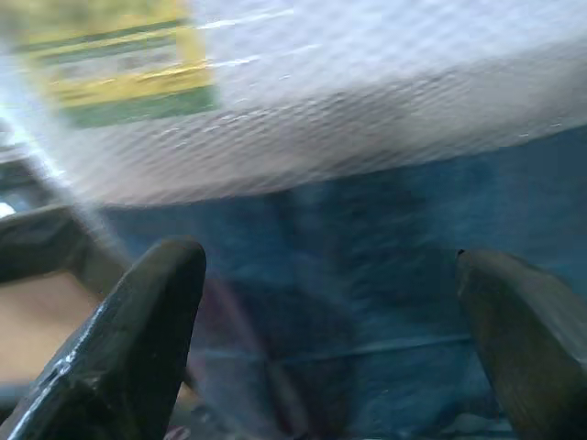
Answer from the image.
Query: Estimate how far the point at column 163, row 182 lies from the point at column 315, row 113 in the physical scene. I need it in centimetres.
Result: 10.4
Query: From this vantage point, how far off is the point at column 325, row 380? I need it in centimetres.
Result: 39.7
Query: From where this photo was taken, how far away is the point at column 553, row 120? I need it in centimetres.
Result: 23.2
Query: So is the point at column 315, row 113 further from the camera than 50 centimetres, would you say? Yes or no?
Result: No
